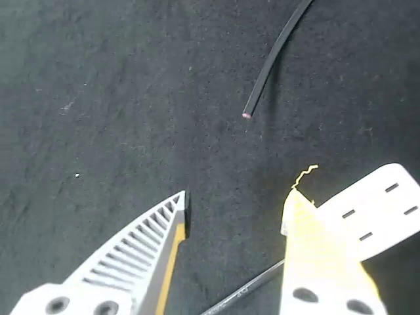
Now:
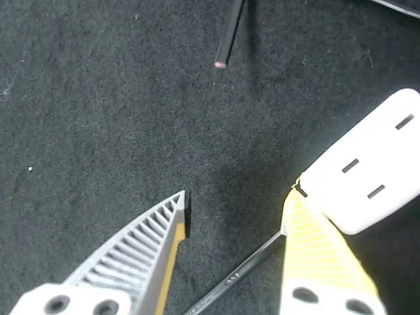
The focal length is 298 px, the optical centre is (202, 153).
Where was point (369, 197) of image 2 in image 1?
[360, 239]
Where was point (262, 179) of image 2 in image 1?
[275, 214]
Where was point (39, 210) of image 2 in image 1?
[78, 212]
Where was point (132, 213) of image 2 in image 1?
hidden
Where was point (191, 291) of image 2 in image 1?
[204, 299]
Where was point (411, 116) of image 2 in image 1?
[397, 184]
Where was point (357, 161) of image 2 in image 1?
[353, 211]
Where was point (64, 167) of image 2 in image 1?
[108, 179]
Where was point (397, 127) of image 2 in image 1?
[386, 190]
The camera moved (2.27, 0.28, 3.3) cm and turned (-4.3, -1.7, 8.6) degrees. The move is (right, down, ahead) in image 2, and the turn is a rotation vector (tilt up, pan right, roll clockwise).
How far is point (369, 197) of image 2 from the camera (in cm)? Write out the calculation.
Match in image 1: (360, 239)
Lens distortion: small
Without the rotation = (360, 239) rotated by (4.3, 1.7, -8.6) degrees = (378, 191)
Shift in x = 378 - 369 = 9 px, too small to triangulate
Depth by eye ≈ 10.6 cm
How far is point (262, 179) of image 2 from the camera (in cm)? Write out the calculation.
Match in image 1: (275, 214)
Lens distortion: small
Without the rotation = (275, 214) rotated by (4.3, 1.7, -8.6) degrees = (290, 179)
Shift in x = 290 - 262 = 28 px
Pixels from centre = 290 - 202 = 88 px
Depth = (focal length * move right - pixels from centre * move ahead) / shift = (298 * 2.27 - 88 * 3.3) / 28 = (676.46 - 290.4) / 28 = 386.06 / 28 = 13.8 cm
